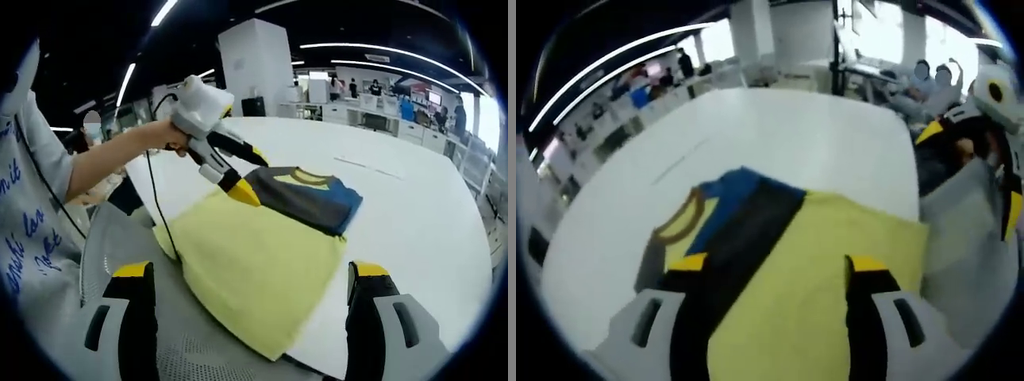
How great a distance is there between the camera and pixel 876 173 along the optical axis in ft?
1.025

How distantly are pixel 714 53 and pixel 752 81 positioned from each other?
8.084 feet

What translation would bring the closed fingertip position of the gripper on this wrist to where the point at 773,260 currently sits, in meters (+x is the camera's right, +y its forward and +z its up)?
(-0.002, 0.091, -0.051)

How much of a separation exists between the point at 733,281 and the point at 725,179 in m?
0.203

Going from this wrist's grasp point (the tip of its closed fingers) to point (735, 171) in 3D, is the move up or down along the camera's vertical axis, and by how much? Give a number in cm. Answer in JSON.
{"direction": "up", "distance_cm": 8.0}

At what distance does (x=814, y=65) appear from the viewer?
175.2 centimetres

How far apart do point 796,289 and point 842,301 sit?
0.200 ft

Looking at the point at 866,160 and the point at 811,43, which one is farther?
the point at 811,43

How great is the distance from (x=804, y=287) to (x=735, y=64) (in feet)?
9.067

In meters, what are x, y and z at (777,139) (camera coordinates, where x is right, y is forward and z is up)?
(0.002, 0.428, 0.121)

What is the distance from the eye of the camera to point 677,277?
0.071 m

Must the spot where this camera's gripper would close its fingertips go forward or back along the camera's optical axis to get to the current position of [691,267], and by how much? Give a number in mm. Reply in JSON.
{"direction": "back", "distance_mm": 41}

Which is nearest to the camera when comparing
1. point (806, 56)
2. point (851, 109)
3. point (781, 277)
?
point (781, 277)

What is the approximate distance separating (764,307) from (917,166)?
0.445 m

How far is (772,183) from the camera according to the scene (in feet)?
1.001

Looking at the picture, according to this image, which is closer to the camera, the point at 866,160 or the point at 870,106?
the point at 866,160

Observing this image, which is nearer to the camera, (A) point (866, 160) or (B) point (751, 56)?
(A) point (866, 160)

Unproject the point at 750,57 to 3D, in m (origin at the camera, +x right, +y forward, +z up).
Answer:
(-0.676, 3.276, 3.223)

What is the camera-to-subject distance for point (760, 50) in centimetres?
310.4

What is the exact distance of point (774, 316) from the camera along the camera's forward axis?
160 millimetres

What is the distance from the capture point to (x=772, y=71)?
2.741 meters

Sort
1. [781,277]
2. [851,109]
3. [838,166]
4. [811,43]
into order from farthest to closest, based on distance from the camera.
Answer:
[811,43] → [851,109] → [838,166] → [781,277]

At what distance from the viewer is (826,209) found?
0.867ft

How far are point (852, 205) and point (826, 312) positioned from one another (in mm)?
175

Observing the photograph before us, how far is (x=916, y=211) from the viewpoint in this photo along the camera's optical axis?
235 mm

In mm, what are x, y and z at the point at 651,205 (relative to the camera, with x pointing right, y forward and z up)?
(-285, 308, -44)

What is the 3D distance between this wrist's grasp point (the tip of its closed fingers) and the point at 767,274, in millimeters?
102
